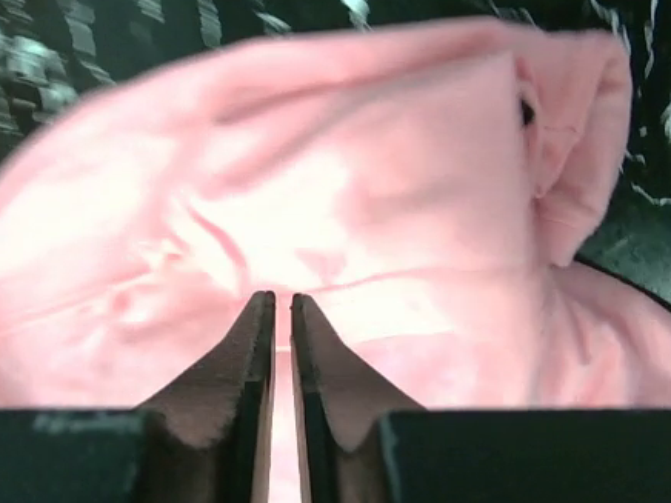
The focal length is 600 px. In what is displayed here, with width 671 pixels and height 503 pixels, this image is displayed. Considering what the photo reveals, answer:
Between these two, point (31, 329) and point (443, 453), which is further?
point (31, 329)

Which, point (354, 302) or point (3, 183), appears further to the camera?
point (3, 183)

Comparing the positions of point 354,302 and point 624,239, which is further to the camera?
point 354,302

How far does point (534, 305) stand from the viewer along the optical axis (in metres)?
0.232

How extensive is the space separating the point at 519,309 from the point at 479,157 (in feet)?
0.195

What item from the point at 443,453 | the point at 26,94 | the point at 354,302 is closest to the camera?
the point at 443,453

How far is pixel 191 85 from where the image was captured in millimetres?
264

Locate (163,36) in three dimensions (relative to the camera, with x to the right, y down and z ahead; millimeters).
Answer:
(-80, -101, 272)

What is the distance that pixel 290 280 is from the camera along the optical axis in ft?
0.921

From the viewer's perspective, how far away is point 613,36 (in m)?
0.198

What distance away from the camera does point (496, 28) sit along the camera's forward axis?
20.8 centimetres

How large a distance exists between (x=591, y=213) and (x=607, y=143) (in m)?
0.025

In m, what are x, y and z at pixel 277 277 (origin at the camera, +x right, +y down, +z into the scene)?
(-0.027, 0.012, 0.283)

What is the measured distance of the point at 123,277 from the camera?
1.100 feet

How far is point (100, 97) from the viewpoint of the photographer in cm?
29.4

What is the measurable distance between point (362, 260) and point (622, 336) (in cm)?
10.1

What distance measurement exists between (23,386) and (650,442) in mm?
466

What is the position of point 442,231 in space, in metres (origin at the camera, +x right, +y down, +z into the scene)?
(0.041, -0.008, 0.239)

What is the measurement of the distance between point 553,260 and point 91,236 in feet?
0.783

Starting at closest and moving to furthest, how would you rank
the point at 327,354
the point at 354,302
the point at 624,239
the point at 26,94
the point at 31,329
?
the point at 327,354 < the point at 624,239 < the point at 354,302 < the point at 26,94 < the point at 31,329

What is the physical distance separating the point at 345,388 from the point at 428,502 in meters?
0.057

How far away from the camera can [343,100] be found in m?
0.241

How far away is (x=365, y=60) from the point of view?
232 millimetres
